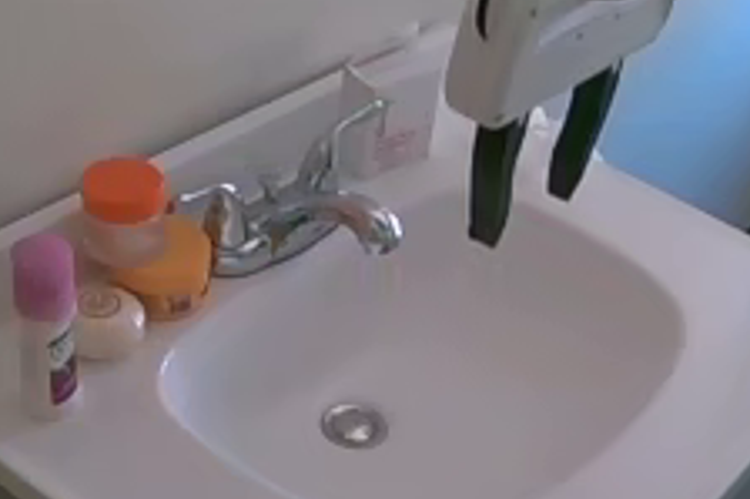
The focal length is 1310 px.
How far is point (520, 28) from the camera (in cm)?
66.7
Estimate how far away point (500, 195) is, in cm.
76.8
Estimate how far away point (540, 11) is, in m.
0.674
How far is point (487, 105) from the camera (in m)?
0.688
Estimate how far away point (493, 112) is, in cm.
69.1
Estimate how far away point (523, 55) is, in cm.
68.4
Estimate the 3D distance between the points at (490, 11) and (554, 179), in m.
0.204
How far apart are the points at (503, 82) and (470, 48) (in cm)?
2.4
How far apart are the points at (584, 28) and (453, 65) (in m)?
0.088
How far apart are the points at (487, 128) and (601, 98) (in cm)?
10.7
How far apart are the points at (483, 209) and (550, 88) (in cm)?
8.6
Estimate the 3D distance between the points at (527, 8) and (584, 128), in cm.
17.0
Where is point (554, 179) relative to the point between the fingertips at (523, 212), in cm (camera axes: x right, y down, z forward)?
2.2, -2.6, 2.3
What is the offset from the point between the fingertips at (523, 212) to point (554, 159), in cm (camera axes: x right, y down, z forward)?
2.1, -3.7, 1.6
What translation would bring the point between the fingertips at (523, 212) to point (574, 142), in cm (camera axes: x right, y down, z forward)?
3.2, -4.5, 0.1
